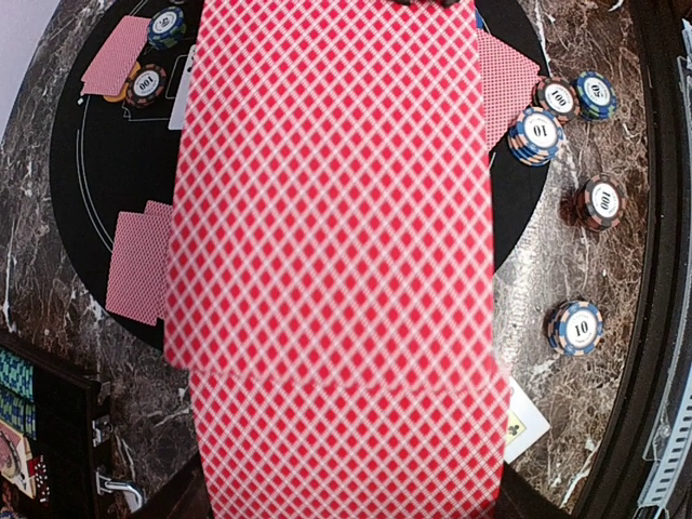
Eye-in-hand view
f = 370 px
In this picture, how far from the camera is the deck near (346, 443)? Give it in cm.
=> about 6.4 centimeters
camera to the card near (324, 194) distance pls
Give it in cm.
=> about 6.5 centimeters
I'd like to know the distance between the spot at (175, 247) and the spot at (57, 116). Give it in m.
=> about 0.392 meters
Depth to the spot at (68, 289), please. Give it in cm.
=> about 29.1 centimeters
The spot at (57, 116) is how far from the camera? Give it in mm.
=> about 303 millimeters
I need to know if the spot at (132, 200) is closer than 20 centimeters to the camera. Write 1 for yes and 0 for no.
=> 0
